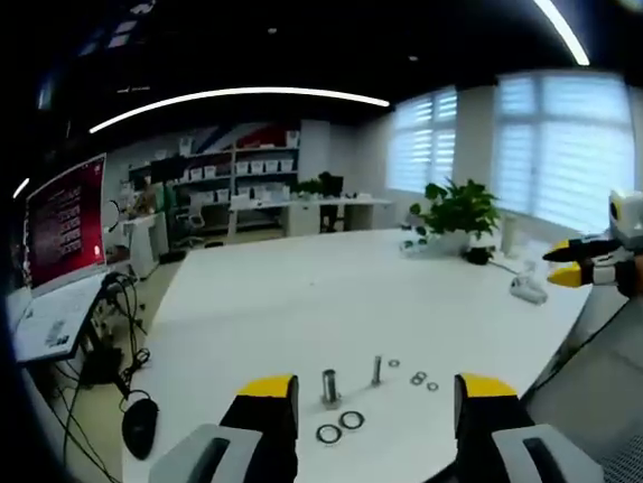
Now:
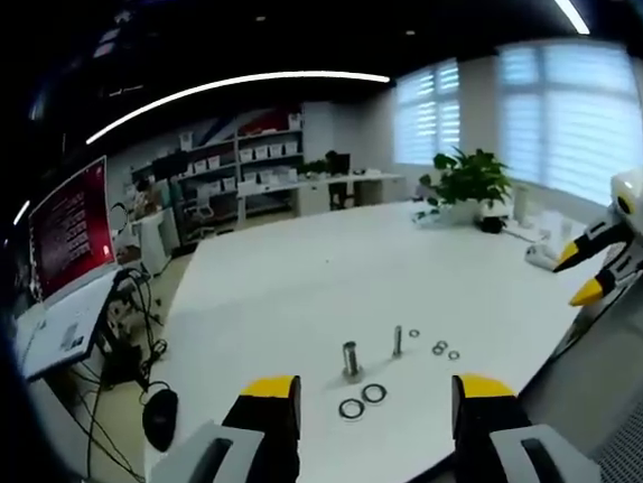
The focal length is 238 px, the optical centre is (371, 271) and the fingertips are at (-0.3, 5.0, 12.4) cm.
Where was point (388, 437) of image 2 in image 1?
[364, 463]
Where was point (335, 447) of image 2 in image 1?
[315, 469]
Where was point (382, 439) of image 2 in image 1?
[359, 464]
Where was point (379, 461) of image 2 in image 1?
out of view
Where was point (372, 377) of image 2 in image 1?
[350, 404]
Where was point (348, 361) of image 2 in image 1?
[327, 388]
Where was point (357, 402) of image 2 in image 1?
[334, 428]
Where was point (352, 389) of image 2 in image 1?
[330, 415]
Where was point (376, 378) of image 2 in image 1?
[355, 405]
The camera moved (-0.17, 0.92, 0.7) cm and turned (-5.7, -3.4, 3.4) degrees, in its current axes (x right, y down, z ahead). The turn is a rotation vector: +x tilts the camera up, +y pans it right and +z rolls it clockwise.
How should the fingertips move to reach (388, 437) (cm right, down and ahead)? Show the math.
Match in image 1: (364, 463)
Lens distortion: too large to triangulate
Estimated depth ≈ 24.1 cm
Right of the camera ≈ 2.0 cm
Down from the camera ≈ 20.5 cm
From the fingertips = (right, down, depth) - fingertips = (2.0, 20.5, 24.1) - (-0.3, 5.0, 12.4) = (2.3, 15.5, 11.7) cm
Would the fingertips close on that exact spot? no
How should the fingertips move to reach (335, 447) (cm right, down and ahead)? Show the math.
Match in image 1: (315, 469)
Lens distortion: too large to triangulate
Estimated depth ≈ 22.7 cm
Right of the camera ≈ -4.4 cm
Down from the camera ≈ 21.3 cm
From the fingertips = (right, down, depth) - fingertips = (-4.4, 21.3, 22.7) - (-0.3, 5.0, 12.4) = (-4.1, 16.3, 10.3) cm
Would the fingertips close on that exact spot? no
